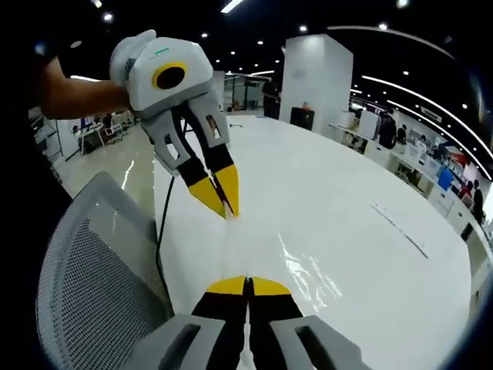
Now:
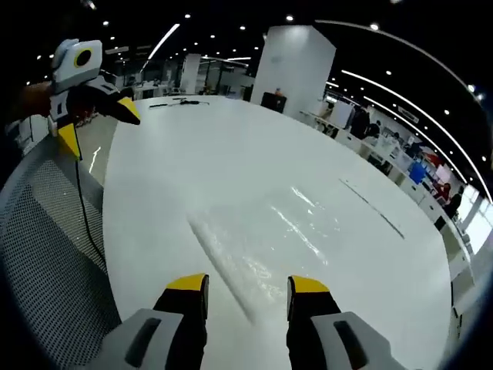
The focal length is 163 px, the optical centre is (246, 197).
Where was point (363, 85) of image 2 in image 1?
[385, 89]
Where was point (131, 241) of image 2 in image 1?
[188, 273]
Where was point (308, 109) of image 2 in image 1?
[336, 121]
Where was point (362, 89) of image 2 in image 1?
[384, 93]
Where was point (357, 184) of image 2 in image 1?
[385, 205]
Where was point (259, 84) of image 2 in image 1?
[286, 99]
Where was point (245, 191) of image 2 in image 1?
[284, 225]
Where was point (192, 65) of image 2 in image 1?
[218, 82]
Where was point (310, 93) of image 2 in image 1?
[336, 104]
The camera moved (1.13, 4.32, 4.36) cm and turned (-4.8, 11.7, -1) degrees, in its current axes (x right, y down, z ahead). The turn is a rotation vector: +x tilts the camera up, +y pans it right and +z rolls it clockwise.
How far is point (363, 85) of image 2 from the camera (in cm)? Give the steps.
Same point in image 1: (385, 89)
Lens distortion: too large to triangulate
Depth by eye ≈ 312.3 cm
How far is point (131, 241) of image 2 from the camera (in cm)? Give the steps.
Same point in image 1: (188, 273)
Lens distortion: too large to triangulate
Depth by eye ≈ 17.1 cm
